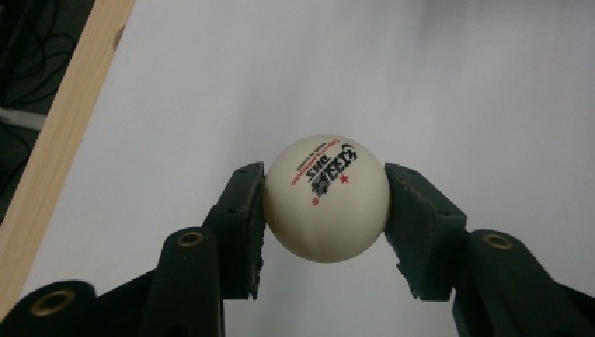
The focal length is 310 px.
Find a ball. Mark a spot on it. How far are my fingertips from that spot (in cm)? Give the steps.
Where the fingertips would meet: pixel (323, 188), depth ≈ 11.4 cm
Ball: pixel (326, 197), depth ≈ 7.5 cm
Forward = object depth - fingertip depth = 7.5 - 11.4 = -3.9 cm
Right of the fingertips ≈ -0.3 cm
Down from the fingertips ≈ 0.0 cm
Distance = √(forward² + right² + down²) = √((-3.9)² + (-0.3)² + 0.0²) = 3.9 cm
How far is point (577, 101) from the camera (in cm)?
24.9
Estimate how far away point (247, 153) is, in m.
0.306
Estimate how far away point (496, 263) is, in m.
0.054
